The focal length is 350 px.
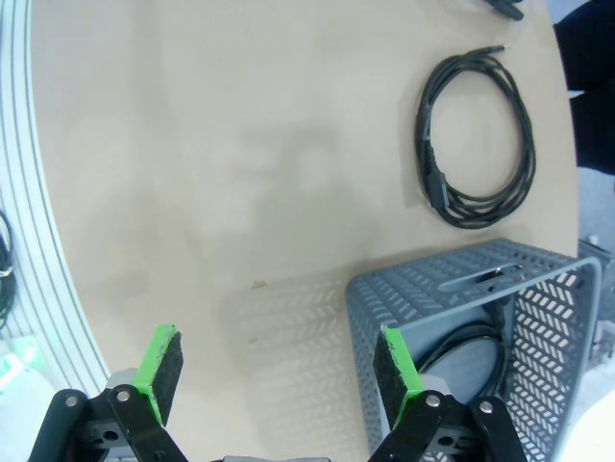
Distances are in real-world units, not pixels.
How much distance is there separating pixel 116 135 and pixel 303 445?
1.253 ft

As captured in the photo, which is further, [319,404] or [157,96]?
[319,404]

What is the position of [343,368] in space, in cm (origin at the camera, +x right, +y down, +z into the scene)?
(4.5, 13.0, 34.4)

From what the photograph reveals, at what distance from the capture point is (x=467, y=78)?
0.278 metres

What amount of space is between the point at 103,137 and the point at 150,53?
0.263 feet

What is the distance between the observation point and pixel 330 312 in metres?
0.334

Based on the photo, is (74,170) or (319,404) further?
(319,404)

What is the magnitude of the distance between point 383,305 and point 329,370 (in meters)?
0.147

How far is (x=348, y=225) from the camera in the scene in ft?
1.038

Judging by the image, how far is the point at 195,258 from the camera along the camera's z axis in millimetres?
293

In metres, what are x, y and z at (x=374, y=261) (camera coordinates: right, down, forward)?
(0.069, 0.018, 0.320)

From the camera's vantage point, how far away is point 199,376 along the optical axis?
32.2 cm

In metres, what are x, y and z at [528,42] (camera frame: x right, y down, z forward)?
(0.232, -0.202, 0.260)

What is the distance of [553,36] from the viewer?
25.3 centimetres

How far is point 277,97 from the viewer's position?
27.5 centimetres

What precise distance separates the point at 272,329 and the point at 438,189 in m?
0.201

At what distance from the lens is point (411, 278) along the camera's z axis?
0.879 feet

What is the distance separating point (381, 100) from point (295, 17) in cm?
10.6

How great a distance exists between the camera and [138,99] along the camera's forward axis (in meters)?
0.251

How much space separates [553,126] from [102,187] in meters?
0.428
